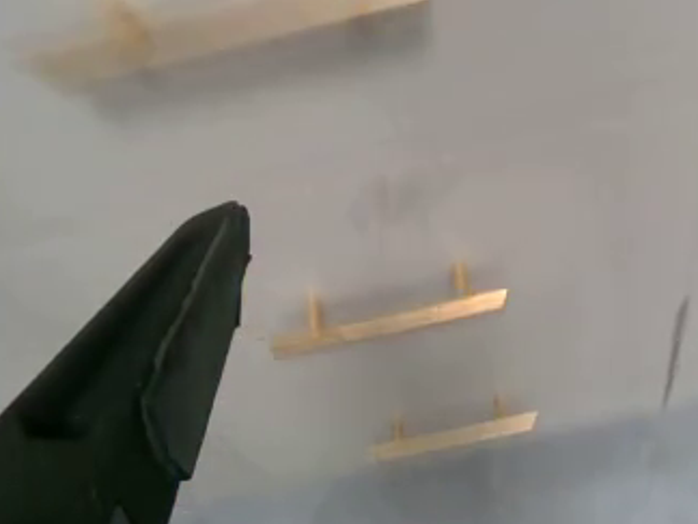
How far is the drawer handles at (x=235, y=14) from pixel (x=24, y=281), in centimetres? 23.3
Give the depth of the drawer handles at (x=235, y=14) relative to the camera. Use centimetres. 31.1
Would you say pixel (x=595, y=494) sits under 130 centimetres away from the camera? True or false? true
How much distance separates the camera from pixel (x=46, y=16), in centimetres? 31.0
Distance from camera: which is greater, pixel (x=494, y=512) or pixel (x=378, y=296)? pixel (x=494, y=512)
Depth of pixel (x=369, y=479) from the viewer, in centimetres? 88.0
